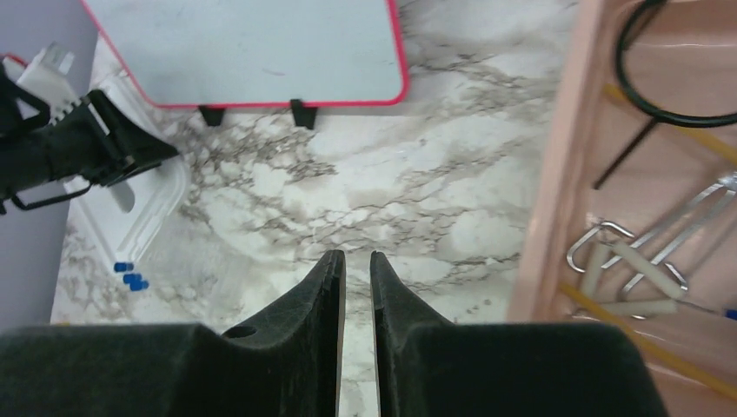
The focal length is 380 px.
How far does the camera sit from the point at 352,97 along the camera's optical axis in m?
0.379

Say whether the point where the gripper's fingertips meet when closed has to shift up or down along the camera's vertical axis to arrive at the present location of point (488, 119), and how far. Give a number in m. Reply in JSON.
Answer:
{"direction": "up", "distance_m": 0.105}

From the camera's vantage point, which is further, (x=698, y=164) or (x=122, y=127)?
(x=122, y=127)

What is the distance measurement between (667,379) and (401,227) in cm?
23.5

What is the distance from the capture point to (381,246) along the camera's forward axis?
1.287 feet

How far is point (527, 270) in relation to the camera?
0.643ft

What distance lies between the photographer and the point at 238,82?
43.6 cm

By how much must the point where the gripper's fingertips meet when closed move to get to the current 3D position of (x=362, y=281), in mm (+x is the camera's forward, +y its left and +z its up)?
(249, 3, -56)

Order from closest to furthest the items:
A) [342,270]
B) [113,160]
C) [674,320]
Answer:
[342,270], [674,320], [113,160]

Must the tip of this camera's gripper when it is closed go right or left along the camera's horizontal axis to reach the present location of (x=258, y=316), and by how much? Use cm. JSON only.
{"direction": "left", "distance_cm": 1.9}

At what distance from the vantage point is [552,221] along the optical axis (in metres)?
0.194

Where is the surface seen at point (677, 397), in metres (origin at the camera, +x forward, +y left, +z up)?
(0.229, -0.188, -0.115)

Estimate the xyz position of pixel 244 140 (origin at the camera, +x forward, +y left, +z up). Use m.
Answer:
(0.491, 0.164, 0.092)

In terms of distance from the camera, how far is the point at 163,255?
21.38 inches

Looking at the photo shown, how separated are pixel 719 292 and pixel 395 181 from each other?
0.271 m

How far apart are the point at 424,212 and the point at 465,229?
0.143 ft

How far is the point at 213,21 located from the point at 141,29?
4.98 inches

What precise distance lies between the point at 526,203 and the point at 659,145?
0.351 feet

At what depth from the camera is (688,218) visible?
0.912 feet

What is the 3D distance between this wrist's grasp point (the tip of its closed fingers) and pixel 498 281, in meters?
0.229

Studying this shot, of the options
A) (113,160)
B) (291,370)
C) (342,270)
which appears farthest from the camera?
(113,160)

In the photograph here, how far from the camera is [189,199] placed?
1.732 ft

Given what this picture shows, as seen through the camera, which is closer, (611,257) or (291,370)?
(291,370)

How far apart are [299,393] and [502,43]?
1.230 feet

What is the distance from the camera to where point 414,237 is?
0.377m

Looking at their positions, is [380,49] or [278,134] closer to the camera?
[380,49]

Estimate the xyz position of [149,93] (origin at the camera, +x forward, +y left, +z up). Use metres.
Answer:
(0.529, 0.313, 0.166)
